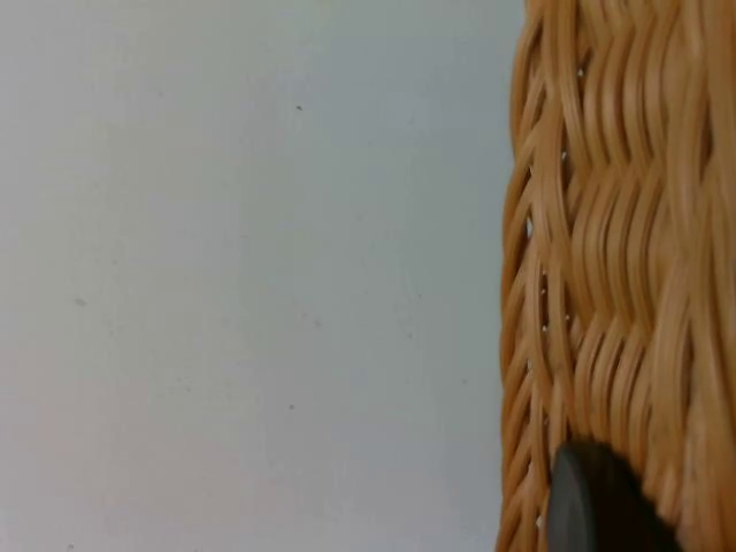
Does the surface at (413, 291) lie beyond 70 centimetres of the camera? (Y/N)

N

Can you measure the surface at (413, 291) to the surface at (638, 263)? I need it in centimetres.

18.9 centimetres

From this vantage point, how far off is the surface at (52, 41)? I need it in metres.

0.232 metres

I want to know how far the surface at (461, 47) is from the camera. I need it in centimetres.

29.8 centimetres

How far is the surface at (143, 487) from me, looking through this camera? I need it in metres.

0.247 metres

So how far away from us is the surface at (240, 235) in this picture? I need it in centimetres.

25.9 centimetres

